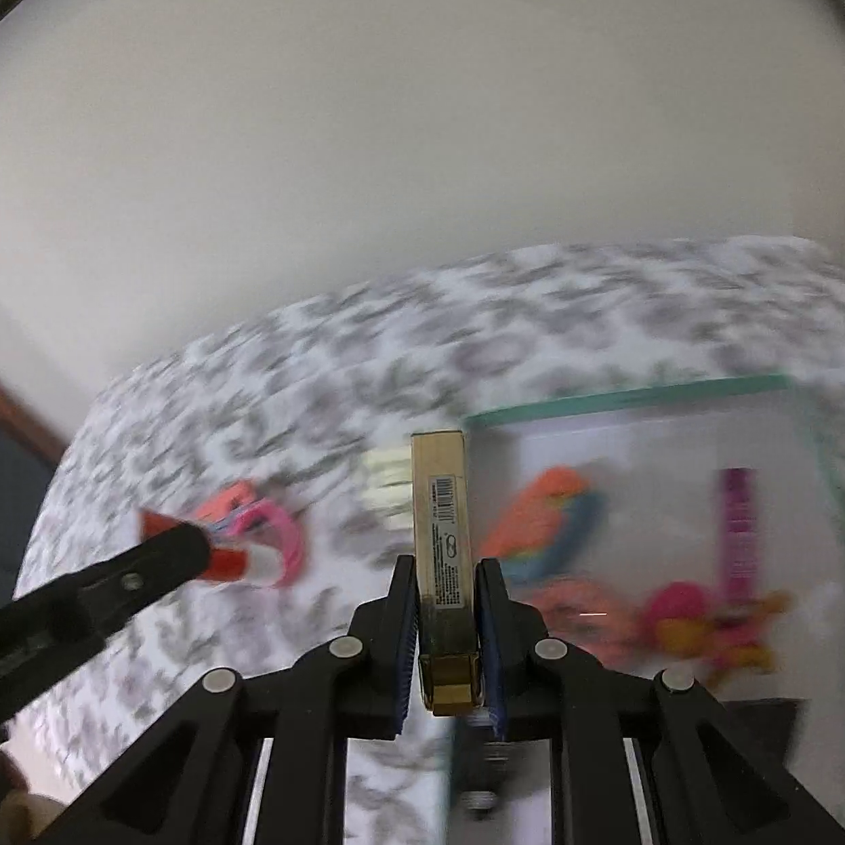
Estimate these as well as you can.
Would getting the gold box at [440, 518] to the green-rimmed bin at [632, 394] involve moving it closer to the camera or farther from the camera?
farther
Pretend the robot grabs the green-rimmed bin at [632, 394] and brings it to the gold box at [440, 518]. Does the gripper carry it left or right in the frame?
left
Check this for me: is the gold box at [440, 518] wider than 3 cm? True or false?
False
